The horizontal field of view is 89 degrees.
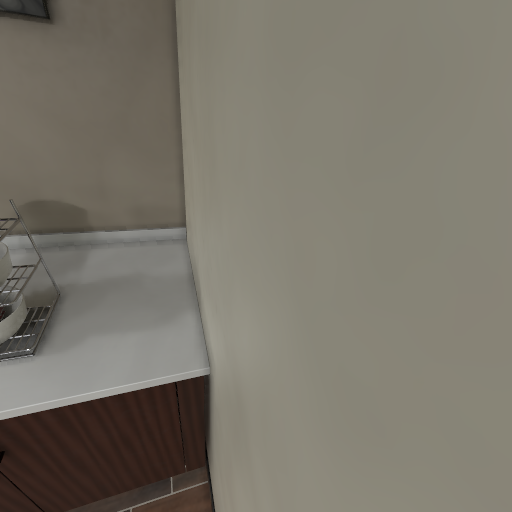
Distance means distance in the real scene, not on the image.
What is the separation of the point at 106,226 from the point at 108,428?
2.618ft

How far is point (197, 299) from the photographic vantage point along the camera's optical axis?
96.0 cm

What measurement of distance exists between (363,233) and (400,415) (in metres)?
0.07

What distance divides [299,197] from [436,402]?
12.0cm

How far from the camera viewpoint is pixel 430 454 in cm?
9.0

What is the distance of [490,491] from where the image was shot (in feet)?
0.24

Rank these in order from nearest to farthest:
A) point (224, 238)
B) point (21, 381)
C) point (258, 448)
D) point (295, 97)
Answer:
point (295, 97) → point (258, 448) → point (224, 238) → point (21, 381)

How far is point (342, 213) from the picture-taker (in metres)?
0.12

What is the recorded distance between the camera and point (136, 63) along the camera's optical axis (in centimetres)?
91.2

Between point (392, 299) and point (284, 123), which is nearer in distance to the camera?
point (392, 299)

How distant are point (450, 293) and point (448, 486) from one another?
6.4 cm

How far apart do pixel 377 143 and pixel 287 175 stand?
0.08 m

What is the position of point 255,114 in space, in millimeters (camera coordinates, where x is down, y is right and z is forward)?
(-123, 0, 228)

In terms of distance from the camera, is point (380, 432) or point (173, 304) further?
point (173, 304)

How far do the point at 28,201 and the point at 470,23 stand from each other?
1.38m

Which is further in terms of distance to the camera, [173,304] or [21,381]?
[173,304]

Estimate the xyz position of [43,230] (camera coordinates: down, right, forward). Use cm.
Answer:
(-10.9, -90.6, 111.4)

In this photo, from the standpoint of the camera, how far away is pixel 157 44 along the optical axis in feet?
2.96

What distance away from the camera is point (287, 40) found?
0.16 meters

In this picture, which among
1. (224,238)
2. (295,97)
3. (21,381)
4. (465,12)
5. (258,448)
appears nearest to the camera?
(465,12)

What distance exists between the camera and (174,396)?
2.645ft

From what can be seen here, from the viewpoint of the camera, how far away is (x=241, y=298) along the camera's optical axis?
0.33 m

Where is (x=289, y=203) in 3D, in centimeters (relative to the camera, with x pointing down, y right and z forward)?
(-3.6, 2.3, 17.9)
